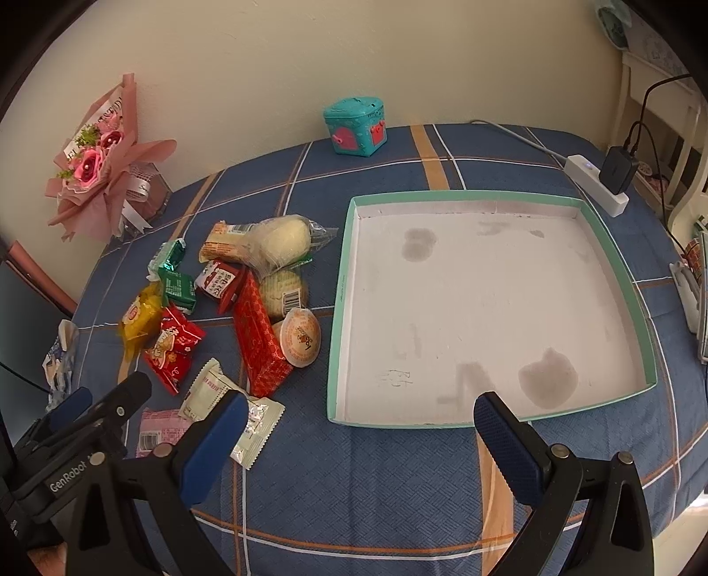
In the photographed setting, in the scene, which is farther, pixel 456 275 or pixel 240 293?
pixel 240 293

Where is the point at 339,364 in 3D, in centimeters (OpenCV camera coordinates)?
(-1.4, 3.9, 20.0)

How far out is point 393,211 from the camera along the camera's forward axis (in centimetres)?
28.8

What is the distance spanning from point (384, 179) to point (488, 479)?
34.9 cm

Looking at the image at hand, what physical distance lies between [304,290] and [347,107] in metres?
0.291

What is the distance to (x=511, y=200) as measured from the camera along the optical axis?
0.253 metres

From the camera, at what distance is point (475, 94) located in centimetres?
34.6

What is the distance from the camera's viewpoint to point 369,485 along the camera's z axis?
0.169 meters

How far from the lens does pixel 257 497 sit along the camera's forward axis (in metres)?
0.175

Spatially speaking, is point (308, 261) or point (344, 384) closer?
point (344, 384)

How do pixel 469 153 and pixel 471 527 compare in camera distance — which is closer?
pixel 471 527

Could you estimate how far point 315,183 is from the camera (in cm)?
35.6

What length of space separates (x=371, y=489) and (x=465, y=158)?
41.0 cm

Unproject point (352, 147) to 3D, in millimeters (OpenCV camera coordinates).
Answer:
(-10, -256, 372)

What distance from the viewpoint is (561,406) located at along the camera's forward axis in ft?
0.538

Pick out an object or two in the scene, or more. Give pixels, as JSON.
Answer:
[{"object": "charger", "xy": [606, 176]}]

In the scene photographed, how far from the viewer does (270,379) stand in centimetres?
20.4
